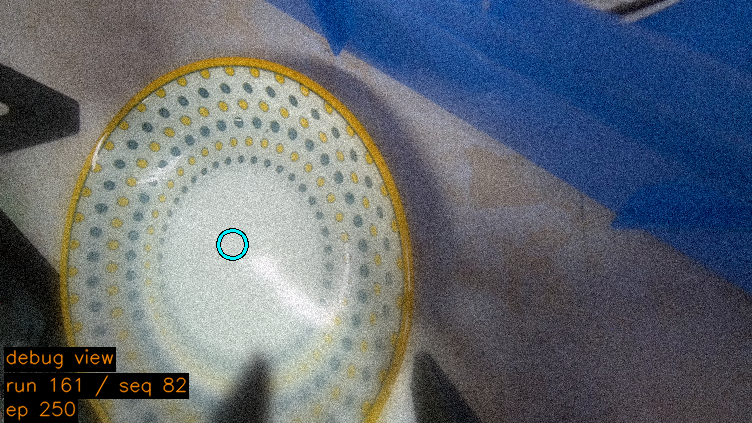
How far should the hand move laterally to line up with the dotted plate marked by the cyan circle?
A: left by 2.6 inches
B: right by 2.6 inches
A: left by 2.6 inches
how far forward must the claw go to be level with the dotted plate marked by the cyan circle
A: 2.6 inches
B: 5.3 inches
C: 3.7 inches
C: 3.7 inches
